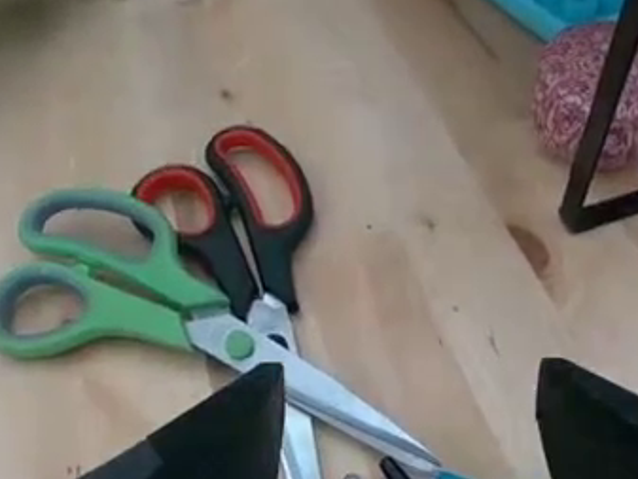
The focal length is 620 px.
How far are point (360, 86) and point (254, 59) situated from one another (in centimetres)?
6.4

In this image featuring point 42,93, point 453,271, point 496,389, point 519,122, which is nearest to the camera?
point 496,389

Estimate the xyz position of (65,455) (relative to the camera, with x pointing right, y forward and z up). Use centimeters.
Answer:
(-8.9, 21.4, -7.6)

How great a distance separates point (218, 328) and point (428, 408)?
0.265 ft

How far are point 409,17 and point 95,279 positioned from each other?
226 millimetres

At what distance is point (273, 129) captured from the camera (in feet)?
1.008

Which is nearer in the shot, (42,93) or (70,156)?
(70,156)

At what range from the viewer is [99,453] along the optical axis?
213mm

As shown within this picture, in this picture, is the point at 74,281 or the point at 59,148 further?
the point at 59,148

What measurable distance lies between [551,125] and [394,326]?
11.1 centimetres

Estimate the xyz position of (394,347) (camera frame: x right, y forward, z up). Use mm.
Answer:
(28, 226, -40)

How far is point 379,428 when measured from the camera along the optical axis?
0.198m

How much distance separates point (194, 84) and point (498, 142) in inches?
6.40

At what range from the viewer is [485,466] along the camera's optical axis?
19.4 centimetres

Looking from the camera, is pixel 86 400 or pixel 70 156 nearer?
pixel 86 400

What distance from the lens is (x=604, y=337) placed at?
21.8 centimetres

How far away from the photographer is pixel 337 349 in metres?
0.228

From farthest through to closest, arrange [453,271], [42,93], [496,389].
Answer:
[42,93] > [453,271] > [496,389]

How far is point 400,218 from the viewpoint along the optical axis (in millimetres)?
264

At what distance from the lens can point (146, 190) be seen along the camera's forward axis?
277 mm

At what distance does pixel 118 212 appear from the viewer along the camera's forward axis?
262 millimetres

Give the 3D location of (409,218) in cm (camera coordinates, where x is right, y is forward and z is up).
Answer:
(3.9, 26.3, 0.9)

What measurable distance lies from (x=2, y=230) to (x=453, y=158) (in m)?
0.207
